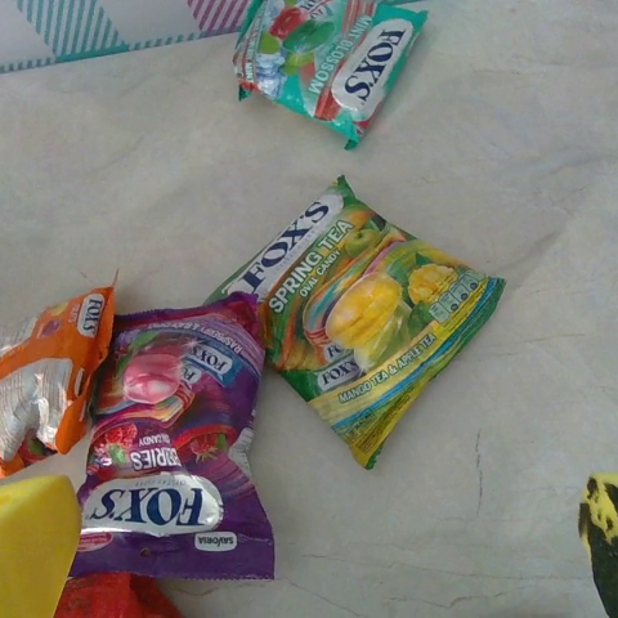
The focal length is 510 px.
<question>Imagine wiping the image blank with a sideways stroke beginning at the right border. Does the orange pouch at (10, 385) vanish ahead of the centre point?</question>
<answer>no</answer>
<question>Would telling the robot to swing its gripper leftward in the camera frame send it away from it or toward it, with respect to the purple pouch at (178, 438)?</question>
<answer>toward it</answer>
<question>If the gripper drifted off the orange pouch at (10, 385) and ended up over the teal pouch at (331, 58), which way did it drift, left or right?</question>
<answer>right</answer>
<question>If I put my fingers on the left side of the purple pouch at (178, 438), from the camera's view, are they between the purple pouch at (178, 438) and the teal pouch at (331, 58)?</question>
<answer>no</answer>
